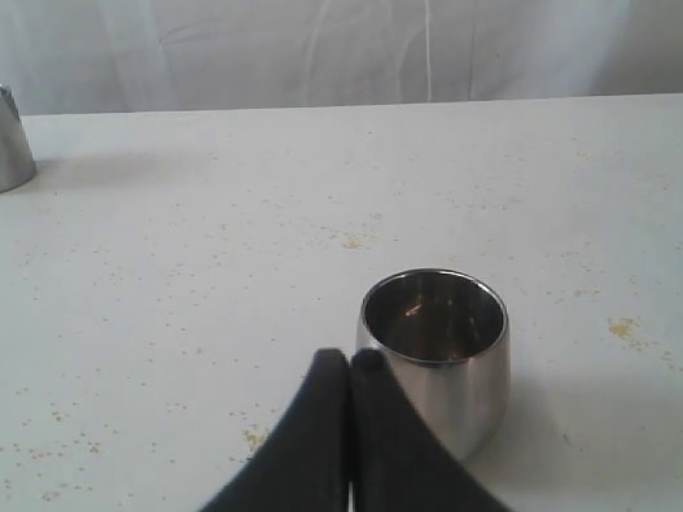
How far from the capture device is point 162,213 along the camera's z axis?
523 mm

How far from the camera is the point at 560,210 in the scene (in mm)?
503

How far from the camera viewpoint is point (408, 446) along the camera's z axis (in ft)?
0.275

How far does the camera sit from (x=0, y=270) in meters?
0.463

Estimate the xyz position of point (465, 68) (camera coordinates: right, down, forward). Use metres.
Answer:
(0.149, -0.226, 0.758)

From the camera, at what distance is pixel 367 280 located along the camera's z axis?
433 millimetres

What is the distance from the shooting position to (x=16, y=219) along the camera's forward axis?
524 mm

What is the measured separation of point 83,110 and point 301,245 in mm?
472

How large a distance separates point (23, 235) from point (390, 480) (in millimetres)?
497

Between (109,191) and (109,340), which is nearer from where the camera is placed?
(109,340)

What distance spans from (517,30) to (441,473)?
0.738m

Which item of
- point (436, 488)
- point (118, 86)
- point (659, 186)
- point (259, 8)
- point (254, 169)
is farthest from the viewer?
point (118, 86)

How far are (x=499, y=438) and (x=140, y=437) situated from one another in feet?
0.594

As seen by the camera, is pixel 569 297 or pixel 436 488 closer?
pixel 436 488

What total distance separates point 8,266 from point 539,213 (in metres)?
0.400

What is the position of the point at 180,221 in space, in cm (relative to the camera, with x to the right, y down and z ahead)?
(-12.9, -2.8, 51.2)

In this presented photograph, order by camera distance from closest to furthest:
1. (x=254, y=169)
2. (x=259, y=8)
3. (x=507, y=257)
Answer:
(x=507, y=257) < (x=254, y=169) < (x=259, y=8)

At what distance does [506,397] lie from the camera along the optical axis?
12.25 inches

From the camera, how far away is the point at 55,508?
0.300 meters

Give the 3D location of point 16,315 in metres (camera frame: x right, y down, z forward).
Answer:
(-0.210, 0.038, 0.418)

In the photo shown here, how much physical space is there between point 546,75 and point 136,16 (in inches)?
19.14

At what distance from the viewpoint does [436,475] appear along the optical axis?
7.7 centimetres

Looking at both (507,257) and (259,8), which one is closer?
(507,257)
